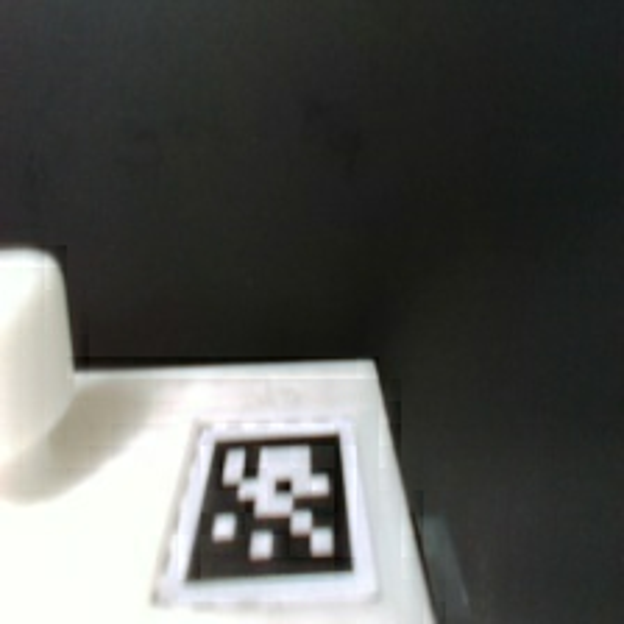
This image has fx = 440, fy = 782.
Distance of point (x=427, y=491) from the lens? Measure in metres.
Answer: 0.108
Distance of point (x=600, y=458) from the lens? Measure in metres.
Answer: 0.109
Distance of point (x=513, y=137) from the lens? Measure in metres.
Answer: 0.097
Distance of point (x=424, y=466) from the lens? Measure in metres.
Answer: 0.107
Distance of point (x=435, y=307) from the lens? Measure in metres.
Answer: 0.102
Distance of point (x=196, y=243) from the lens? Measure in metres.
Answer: 0.097
